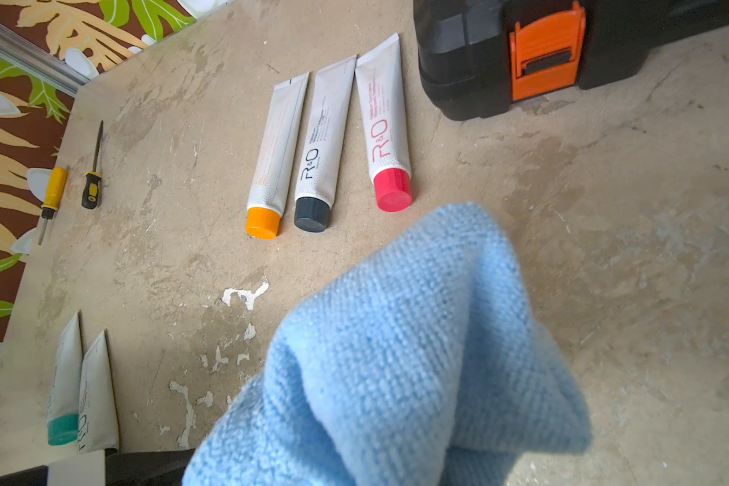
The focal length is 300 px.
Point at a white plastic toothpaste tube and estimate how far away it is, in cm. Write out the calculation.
Pixel: (378, 64)
Edge pixels: (363, 125), (405, 121)
Apparent size = sqrt((405 - 363)**2 + (125 - 121)**2) = 42 px
Actual size ~ 3.5 cm
Depth = focal length * actual size / apparent size = 300 * 3.5 / 42 = 25.0 cm
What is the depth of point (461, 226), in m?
0.077
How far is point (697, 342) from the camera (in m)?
0.155
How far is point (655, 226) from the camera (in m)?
0.172
